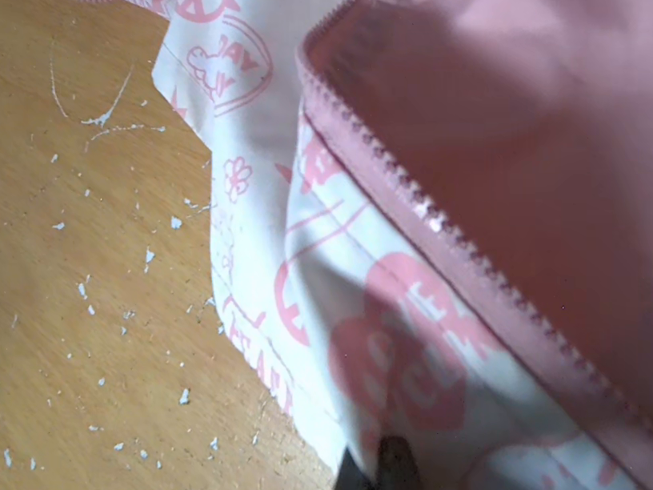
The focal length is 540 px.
**What's the camera's distance to the surface at x=158, y=418?**
310 mm.

**Find the distance between the surface at x=150, y=380 and the camera.**
316 mm.

**how far is the surface at x=150, y=380 from the surface at x=134, y=86 in real life**
167 mm.

**how far away is the surface at x=184, y=111 from the camera in this shot**
279 mm.

**which one closer to camera, the surface at x=134, y=86 or the surface at x=205, y=11?**
The surface at x=205, y=11.

